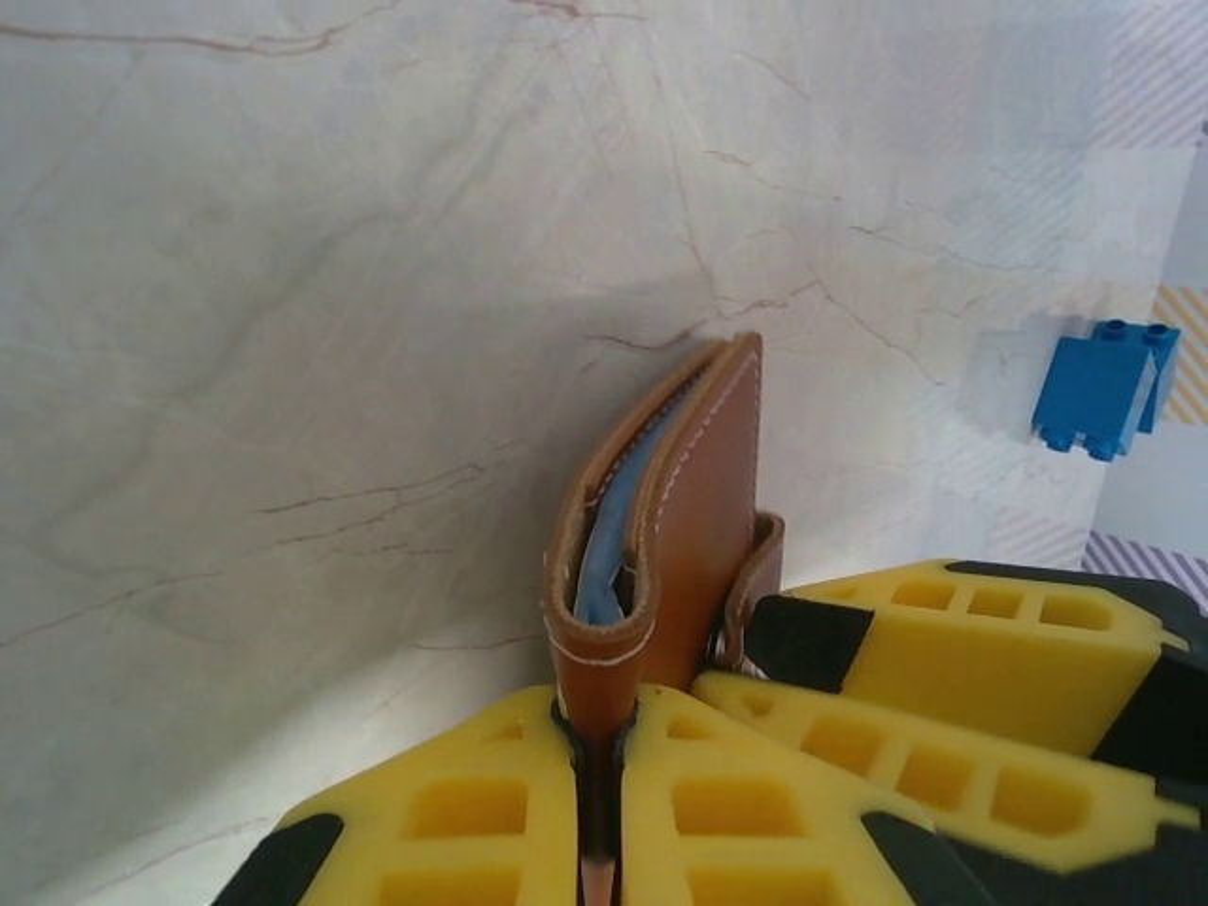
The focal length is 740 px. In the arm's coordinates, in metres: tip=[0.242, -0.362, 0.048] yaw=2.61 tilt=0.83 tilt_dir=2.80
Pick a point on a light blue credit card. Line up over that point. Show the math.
Light blue credit card: at (614, 529)
Spot straight below the gripper: (457, 649)
Offset right in the image ~ 0.006 m
Offset up in the image ~ 0.025 m
Image right, in the arm's axes = (cos(yaw), sin(yaw)) = (cos(2.61), sin(2.61)) = (-0.862, 0.507)
Image up, in the arm's axes = (-sin(yaw), cos(yaw)) = (-0.507, -0.862)
Move = offset right * image right + offset up * image up = 0.006 * (-0.862, 0.507) + 0.025 * (-0.507, -0.862) = (-0.018, -0.019) m
New position = tip + move = (0.242, -0.362) + (-0.018, -0.019) = (0.224, -0.381) m
Distance to move = sqrt((-0.018)**2 + (-0.019)**2) = 0.026 m
Already lined up (within 0.02 m)? 0.026 >= 0.02, so no
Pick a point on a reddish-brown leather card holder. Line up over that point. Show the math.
Reddish-brown leather card holder: at (689, 510)
Spot straight below the gripper: (457, 649)
Offset right in the image ~ 0.023 m
Offset up in the image ~ 0.023 m
Image right, in the arm's axes = (cos(yaw), sin(yaw)) = (cos(2.61), sin(2.61)) = (-0.862, 0.507)
Image up, in the arm's axes = (-sin(yaw), cos(yaw)) = (-0.507, -0.862)
Move = offset right * image right + offset up * image up = 0.023 * (-0.862, 0.507) + 0.023 * (-0.507, -0.862) = (-0.031, -0.008) m
New position = tip + move = (0.242, -0.362) + (-0.031, -0.008) = (0.211, -0.370) m
Distance to move = sqrt((-0.031)**2 + (-0.008)**2) = 0.032 m
Already lined up (within 0.02 m)? 0.032 >= 0.02, so no
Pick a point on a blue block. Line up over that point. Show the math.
Blue block: at (1105, 387)
Spot straight below the gripper: (457, 649)
Offset right in the image ~ 0.293 m
Offset up in the image ~ -0.005 m, after correcting for the viewing angle (in raw pixels, the point is above the landing spot)
Image right, in the arm's axes = (cos(yaw), sin(yaw)) = (cos(2.61), sin(2.61)) = (-0.862, 0.507)
Image up, in the arm's axes = (-sin(yaw), cos(yaw)) = (-0.507, -0.862)
Move = offset right * image right + offset up * image up = 0.293 * (-0.862, 0.507) + (-0.005) * (-0.507, -0.862) = (-0.250, 0.153) m
New position = tip + move = (0.242, -0.362) + (-0.250, 0.153) = (-0.008, -0.209) m
Distance to move = sqrt((-0.250)**2 + 0.153**2) = 0.293 m
Already lined up (within 0.02 m)? 0.293 >= 0.02, so no
